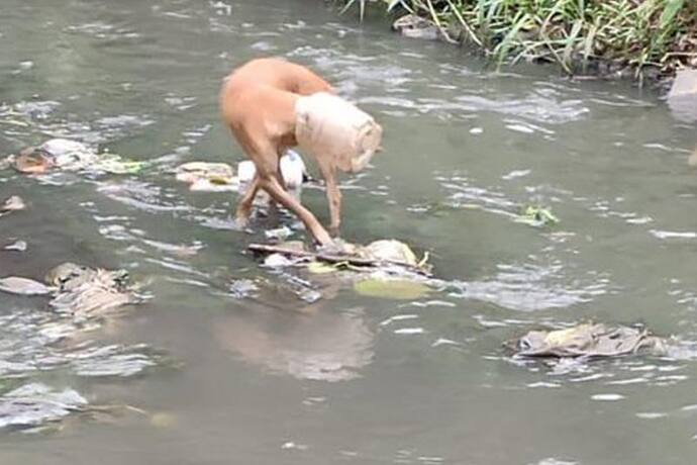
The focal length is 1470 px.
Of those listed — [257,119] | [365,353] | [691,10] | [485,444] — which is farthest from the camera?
[691,10]

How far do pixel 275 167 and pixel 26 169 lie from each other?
1782 millimetres

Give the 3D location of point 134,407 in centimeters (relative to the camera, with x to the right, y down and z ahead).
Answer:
(-65, 53, 446)

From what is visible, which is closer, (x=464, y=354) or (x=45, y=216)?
(x=464, y=354)

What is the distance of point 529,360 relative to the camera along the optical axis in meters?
4.91

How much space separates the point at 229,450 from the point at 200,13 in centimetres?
815

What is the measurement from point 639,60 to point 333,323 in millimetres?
5016

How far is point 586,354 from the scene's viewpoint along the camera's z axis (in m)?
4.91

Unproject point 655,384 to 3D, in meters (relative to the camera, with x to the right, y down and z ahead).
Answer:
(0.98, 0.49, 4.69)

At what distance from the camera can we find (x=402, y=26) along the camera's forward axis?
442 inches

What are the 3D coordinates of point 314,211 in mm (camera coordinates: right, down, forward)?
(-152, -93, 6613)

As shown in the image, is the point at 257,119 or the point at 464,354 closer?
the point at 464,354

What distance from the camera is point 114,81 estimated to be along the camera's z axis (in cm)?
935

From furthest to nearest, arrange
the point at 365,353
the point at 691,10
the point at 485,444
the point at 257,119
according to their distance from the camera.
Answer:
the point at 691,10 > the point at 257,119 > the point at 365,353 > the point at 485,444

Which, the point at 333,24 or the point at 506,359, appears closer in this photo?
the point at 506,359

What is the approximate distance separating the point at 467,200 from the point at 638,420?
2590mm

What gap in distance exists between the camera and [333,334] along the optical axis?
17.2ft

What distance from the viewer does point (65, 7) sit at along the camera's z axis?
1202 cm

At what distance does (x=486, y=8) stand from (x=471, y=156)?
3.18 metres

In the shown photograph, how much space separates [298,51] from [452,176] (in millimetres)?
3404

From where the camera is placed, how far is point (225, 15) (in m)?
11.8

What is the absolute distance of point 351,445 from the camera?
4.23 metres

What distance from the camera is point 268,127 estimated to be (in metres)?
5.95
